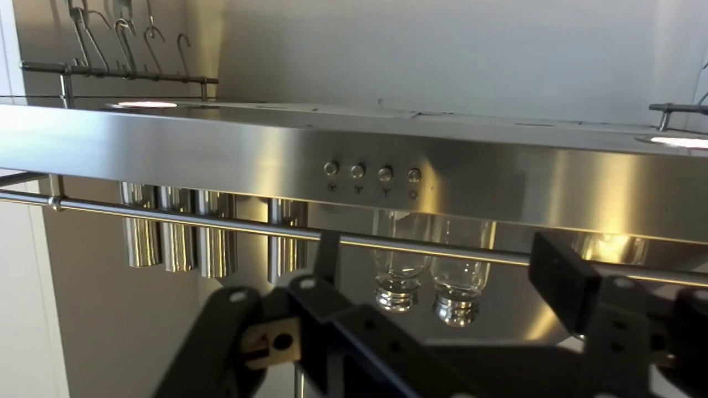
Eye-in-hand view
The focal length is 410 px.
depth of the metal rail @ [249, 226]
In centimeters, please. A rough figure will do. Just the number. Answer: 31
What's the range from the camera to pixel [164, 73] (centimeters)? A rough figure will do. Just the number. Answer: 60
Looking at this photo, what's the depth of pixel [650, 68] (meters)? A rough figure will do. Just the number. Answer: 0.63
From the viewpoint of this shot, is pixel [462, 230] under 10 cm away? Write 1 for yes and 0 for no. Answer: 0
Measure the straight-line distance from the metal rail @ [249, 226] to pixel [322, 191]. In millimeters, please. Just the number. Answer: 73
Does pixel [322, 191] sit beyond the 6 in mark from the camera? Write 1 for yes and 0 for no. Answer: 1
